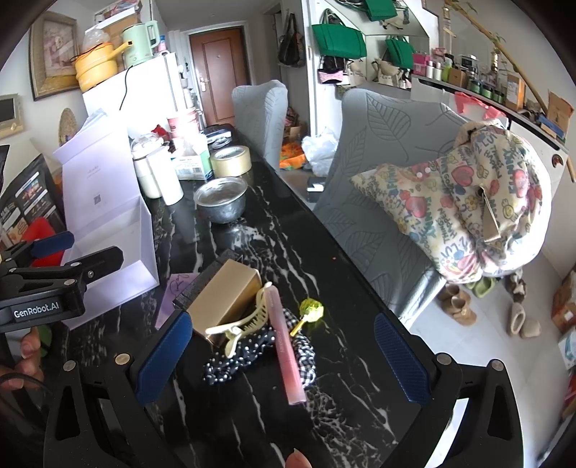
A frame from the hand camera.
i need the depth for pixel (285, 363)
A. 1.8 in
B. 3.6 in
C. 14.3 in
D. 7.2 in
D

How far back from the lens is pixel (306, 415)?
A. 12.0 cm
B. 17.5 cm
B

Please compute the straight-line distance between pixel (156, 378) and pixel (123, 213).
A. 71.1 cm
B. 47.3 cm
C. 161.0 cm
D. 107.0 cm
B

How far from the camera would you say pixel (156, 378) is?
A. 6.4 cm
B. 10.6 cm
A

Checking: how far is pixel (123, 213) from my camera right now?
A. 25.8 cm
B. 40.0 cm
B

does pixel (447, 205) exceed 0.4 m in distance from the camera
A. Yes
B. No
B

